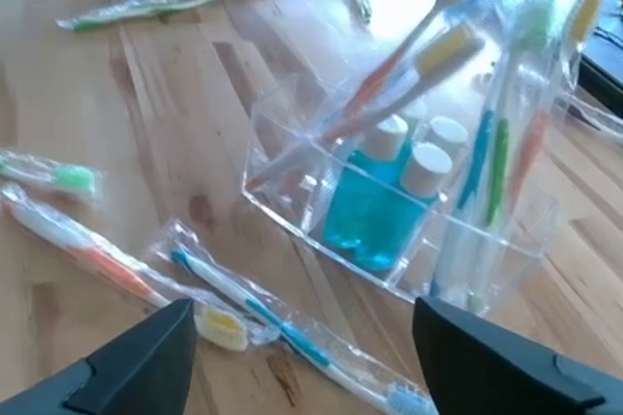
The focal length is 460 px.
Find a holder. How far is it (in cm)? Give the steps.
Position in the image: (293, 195)
Edges: (252, 134), (527, 272)
Span in the image = sqrt((527 - 252)**2 + (272 - 134)**2) = 308 px
Actual span ~ 23.3 cm
Distance from the camera = focal length * actual span / span in the image = 460 * 23.3 / 308 = 34.8 cm
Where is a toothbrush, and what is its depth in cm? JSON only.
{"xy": [69, 178], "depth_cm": 30.7}
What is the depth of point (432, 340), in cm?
9.6
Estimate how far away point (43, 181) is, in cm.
31.3
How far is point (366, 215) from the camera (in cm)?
28.1
